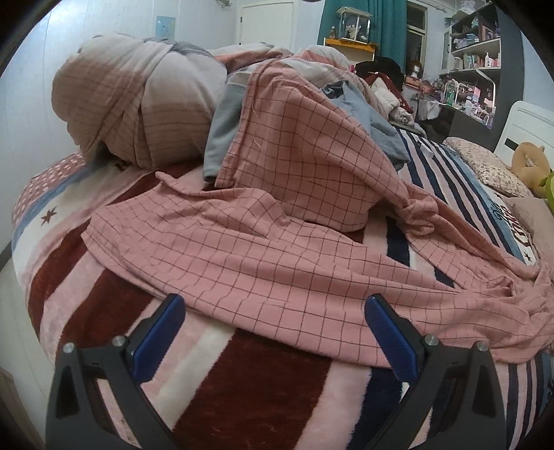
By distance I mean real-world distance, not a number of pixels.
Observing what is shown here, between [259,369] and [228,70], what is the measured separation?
2.031 ft

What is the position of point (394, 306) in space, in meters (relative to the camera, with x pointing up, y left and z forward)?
(-0.063, -0.103, 0.155)

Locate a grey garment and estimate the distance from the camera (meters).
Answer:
(366, 114), 0.275 meters

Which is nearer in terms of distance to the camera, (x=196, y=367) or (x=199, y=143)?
(x=196, y=367)

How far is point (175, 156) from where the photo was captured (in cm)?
33.3

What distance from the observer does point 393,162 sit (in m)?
0.321

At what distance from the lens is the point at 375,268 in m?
0.187

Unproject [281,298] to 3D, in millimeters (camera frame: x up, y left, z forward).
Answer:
(-52, -5, 164)

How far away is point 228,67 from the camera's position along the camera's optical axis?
42.5 cm

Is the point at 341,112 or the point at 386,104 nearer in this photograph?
the point at 341,112

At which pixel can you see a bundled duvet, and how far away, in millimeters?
(138,103), 245 millimeters

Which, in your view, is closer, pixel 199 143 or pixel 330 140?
pixel 330 140

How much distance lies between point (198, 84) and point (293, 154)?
0.206 metres

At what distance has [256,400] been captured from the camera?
108 millimetres

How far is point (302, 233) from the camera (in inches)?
9.16

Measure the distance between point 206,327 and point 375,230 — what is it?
22.9 cm

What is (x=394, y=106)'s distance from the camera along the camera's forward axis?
4.423ft

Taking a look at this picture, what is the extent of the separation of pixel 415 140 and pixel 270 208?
0.993 metres

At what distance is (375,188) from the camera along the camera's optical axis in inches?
8.51

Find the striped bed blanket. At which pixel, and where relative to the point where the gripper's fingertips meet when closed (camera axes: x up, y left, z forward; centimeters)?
[242, 380], offset (-6.6, 2.3, -1.2)
